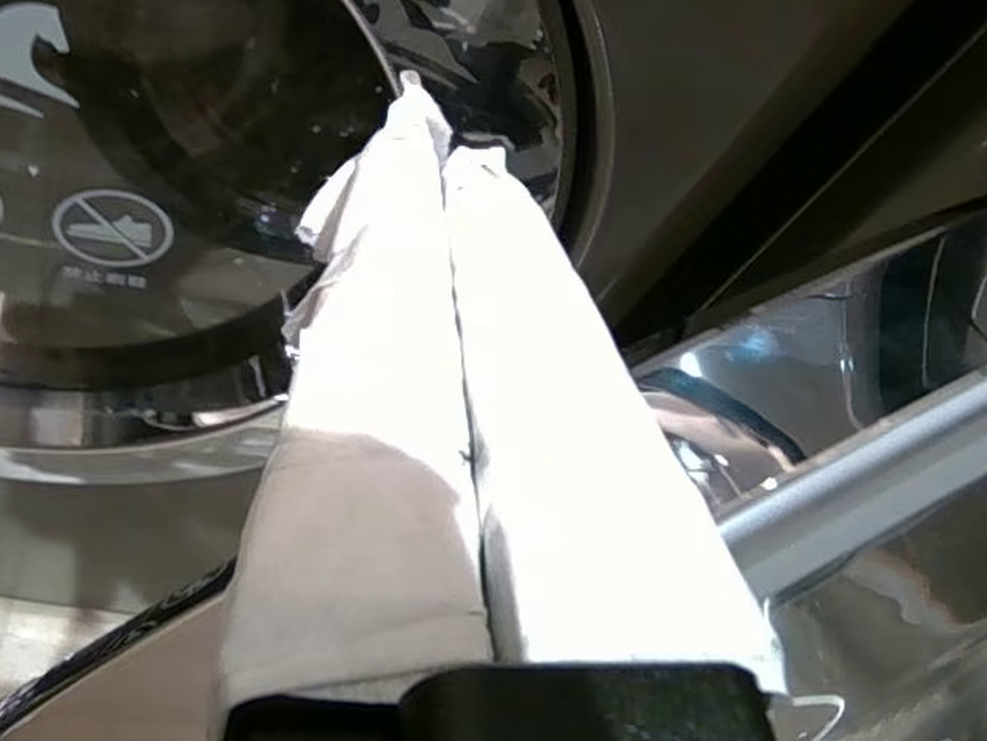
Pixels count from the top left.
Give your best guess for how wide the white sticker at (x=110, y=223) is.
1: 3.7cm
2: 7.8cm
3: 5.4cm
4: 2.6cm
3
Camera-to-white sticker at (x=110, y=223) range?
1: 77.6cm
2: 27.4cm
3: 16.3cm
4: 46.1cm
4
